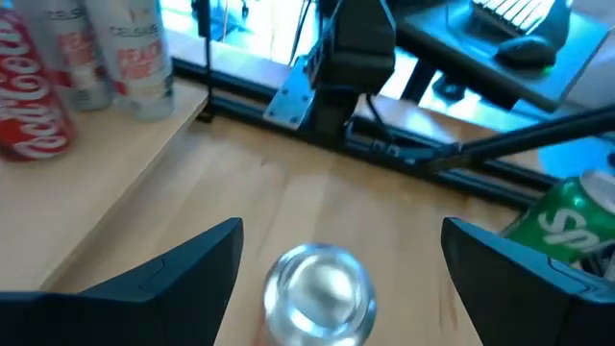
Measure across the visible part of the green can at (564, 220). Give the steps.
Physical span ~ 6.8 cm
Edge pixels: (550, 189), (582, 257)
Span in the image = sqrt((582 - 550)**2 + (257 - 189)**2) = 75 px
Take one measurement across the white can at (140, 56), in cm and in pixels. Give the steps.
Physical span ~ 5.4 cm
Edge pixels: (106, 63), (167, 51)
Span in the image = sqrt((167 - 106)**2 + (63 - 51)**2) = 62 px
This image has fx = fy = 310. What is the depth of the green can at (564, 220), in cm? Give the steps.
Distance = focal length * physical span / span in the image = 310 * 6.8 / 75 = 28.1 cm
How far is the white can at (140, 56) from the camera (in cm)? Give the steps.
Distance = focal length * physical span / span in the image = 310 * 5.4 / 62 = 27.0 cm
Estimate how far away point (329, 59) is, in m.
0.309
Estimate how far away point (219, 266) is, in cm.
8.6
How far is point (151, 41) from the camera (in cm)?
27.8
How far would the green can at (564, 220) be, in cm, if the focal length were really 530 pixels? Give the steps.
Distance = focal length * physical span / span in the image = 530 * 6.8 / 75 = 48.1 cm
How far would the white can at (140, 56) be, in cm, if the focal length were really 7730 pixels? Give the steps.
Distance = focal length * physical span / span in the image = 7730 * 5.4 / 62 = 673.3 cm
